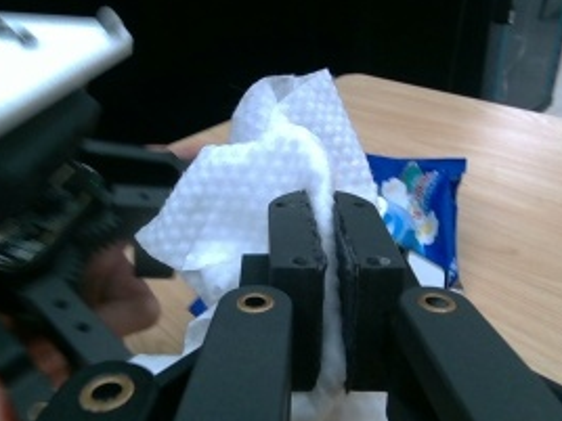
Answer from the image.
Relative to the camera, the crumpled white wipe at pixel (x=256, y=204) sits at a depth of 0.107 meters.
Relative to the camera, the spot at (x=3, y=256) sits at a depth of 0.130 meters.
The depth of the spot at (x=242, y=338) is 0.061 meters.
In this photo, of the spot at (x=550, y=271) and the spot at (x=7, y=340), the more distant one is the spot at (x=550, y=271).
